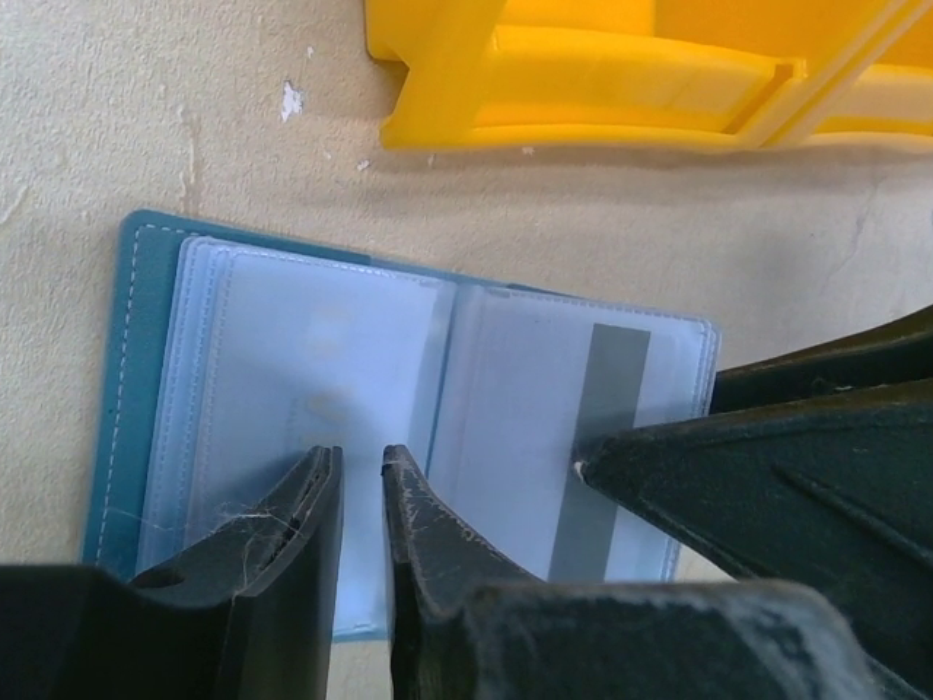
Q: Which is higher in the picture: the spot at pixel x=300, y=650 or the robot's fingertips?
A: In the picture, the robot's fingertips appear higher than the spot at pixel x=300, y=650.
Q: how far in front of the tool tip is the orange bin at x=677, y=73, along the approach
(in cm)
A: That'd be 6 centimetres.
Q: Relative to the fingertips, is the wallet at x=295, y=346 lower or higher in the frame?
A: The wallet at x=295, y=346 is higher in the frame.
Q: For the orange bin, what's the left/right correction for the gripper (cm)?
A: Close to 7 centimetres to the right.
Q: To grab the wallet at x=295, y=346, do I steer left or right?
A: I'm going with left.
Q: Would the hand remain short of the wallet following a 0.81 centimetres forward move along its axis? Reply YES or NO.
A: YES
